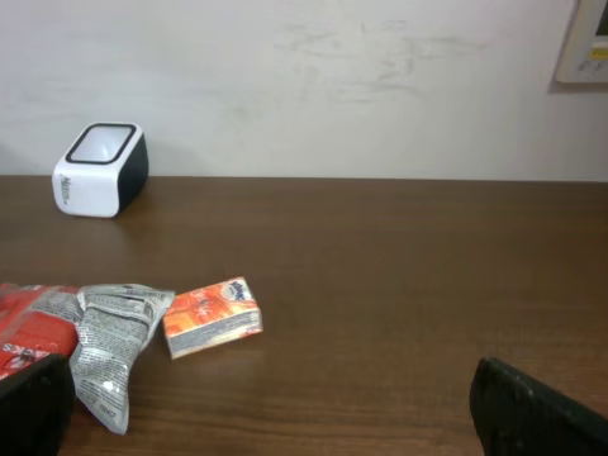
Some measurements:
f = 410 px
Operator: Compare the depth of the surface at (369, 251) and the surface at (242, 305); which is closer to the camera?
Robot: the surface at (242, 305)
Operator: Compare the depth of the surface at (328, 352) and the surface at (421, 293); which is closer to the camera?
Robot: the surface at (328, 352)
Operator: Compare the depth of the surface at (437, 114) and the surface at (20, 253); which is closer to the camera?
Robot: the surface at (20, 253)
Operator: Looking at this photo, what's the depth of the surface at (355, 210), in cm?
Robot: 53 cm
